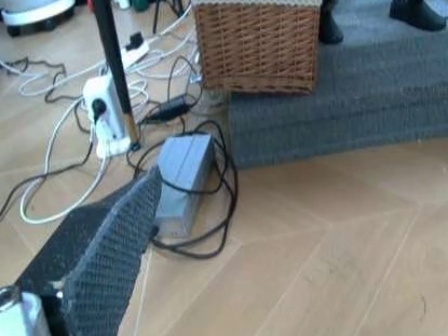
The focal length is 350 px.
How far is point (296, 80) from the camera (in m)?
0.905
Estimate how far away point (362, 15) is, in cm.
124.6
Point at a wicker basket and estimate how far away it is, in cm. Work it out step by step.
Position in the image: (257, 39)
Edges: (199, 43), (316, 43)
Apparent span = 316 - 199 = 117 px
True span ≈ 28.9 cm
Depth = focal length × true span / apparent span = 350 × 28.9 / 117 = 86.5 cm
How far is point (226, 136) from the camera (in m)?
1.046
